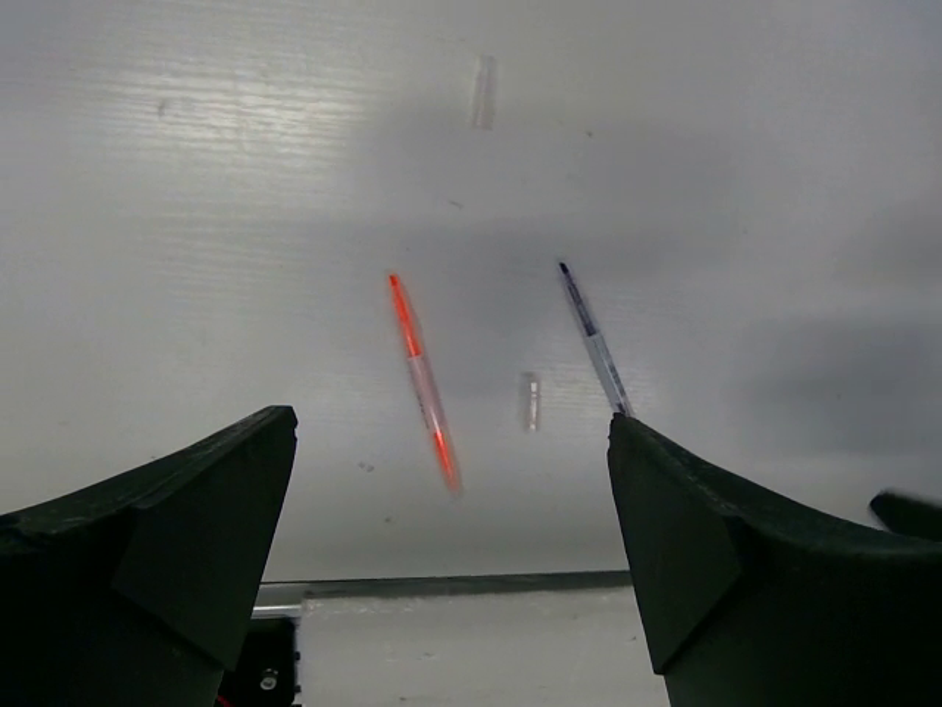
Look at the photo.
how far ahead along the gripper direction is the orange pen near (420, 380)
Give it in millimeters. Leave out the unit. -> 115
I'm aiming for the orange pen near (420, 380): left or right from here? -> left
